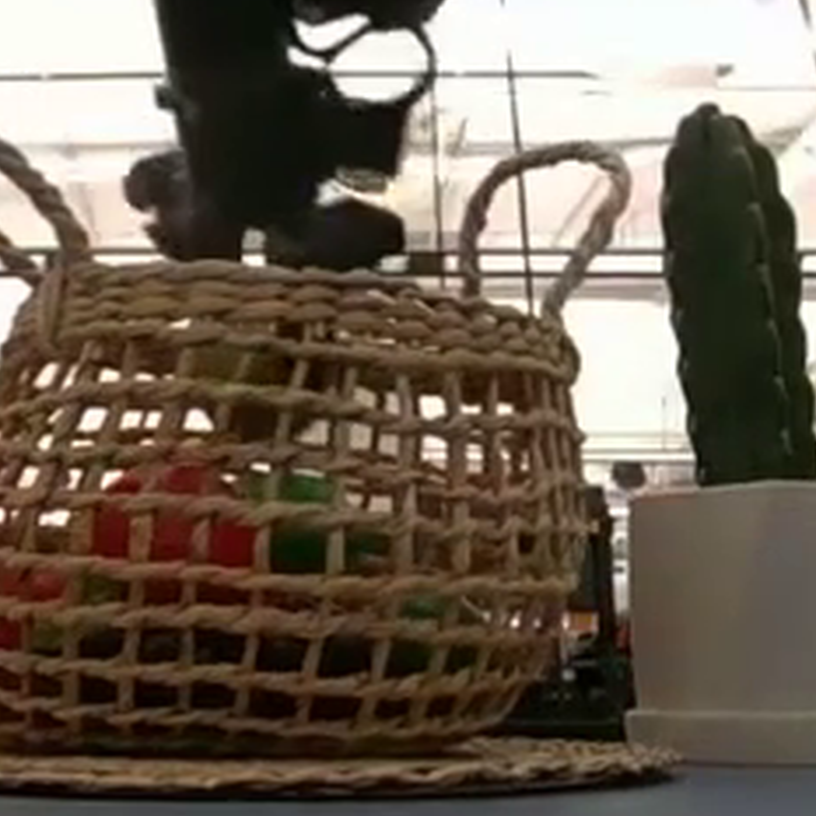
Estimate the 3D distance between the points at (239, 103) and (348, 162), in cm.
6.5
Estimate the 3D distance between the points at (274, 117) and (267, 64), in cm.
2.2
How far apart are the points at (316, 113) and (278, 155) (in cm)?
2.6
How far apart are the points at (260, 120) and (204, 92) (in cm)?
2.7
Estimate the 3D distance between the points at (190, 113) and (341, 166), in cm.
7.6
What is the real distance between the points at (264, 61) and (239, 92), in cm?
1.6
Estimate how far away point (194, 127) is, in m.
0.501
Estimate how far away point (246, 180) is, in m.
0.507
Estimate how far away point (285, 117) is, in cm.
49.9
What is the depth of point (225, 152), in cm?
50.0
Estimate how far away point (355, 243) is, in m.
0.468
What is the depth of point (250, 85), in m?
0.484
